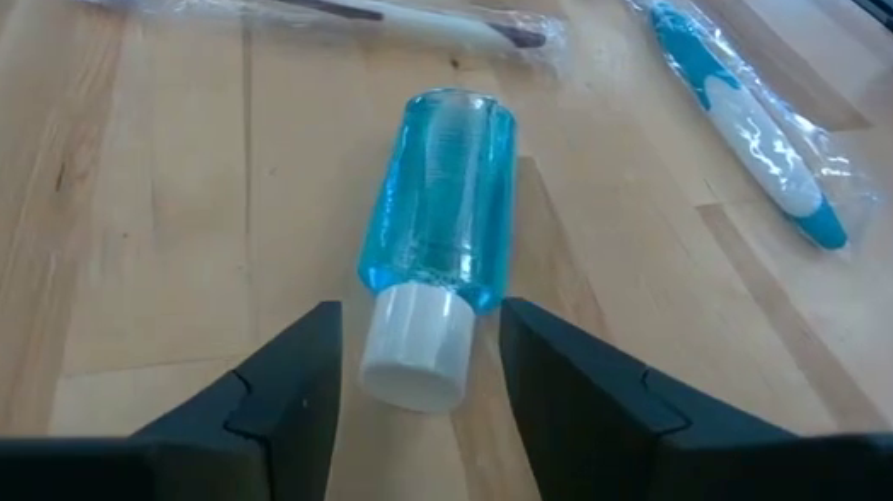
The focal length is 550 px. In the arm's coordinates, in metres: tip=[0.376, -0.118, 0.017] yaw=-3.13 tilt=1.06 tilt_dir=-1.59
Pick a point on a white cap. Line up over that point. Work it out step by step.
White cap: pixel (414, 353)
Going straight down, the gripper lands at: (424, 327)
Error right in the picture ≈ -0.002 m
Error up in the picture ≈ -0.006 m
Picture right, in the arm's axes = (cos(yaw), sin(yaw)) = (cos(-3.13), sin(-3.13)) = (-1.000, -0.012)
Picture up, in the arm's axes = (-sin(yaw), cos(yaw)) = (0.012, -1.000)
Move = error right × picture right + error up × picture up = -0.002 × (-1.000, -0.012) + (-0.006) × (0.012, -1.000) = (0.002, 0.006) m
Goal = tip + move = (0.376, -0.118) + (0.002, 0.006) = (0.378, -0.112) m
Length of the move = √(0.002² + 0.006²) = 0.006 m
Lined up before the move (within 0.02 m)? 0.006 < 0.02, so yes
